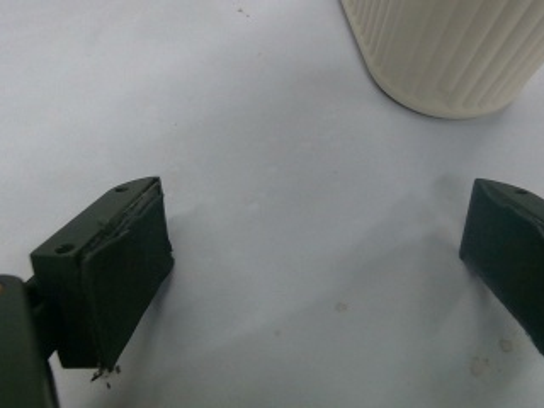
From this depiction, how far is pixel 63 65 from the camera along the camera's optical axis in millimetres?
133

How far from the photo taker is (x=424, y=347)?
0.09 m

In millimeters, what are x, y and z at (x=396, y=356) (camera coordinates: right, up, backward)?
(31, -38, -91)

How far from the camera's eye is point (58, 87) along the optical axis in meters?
0.13

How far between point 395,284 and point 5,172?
0.12 meters

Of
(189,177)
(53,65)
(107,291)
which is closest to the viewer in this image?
(107,291)

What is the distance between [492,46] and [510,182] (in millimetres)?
41

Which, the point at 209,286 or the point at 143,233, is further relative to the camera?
the point at 209,286

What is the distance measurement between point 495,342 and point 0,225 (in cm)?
13.9

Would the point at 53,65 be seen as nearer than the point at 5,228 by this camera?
No

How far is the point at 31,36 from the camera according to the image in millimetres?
139

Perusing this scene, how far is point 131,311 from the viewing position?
0.07 m

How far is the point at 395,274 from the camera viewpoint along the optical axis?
99mm

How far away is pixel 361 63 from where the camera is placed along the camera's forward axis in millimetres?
129

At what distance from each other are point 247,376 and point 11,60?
0.13m

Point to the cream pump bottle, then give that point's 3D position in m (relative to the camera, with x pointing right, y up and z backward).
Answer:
(459, 51), at (0.051, 0.041, -0.097)

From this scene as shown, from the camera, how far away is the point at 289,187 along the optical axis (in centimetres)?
11.1

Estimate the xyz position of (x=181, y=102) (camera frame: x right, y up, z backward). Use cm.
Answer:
(-3.0, 3.4, -12.5)
